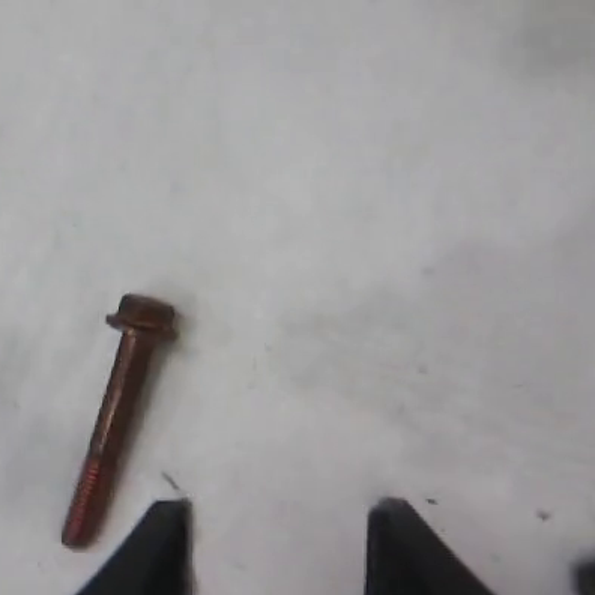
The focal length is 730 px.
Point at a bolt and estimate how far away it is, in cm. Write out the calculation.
Location: (125, 415)
Endpoints: (98, 532), (147, 296)
Size in the image = √((147 - 98)² + (532 - 296)²) = 241 px
Physical size ≈ 6.5 cm
Distance from the camera = focal length · physical size / size in the image = 730 · 6.5 / 241 = 19.7 cm
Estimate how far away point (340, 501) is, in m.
0.19
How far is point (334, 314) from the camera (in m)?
0.19
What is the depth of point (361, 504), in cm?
19.3
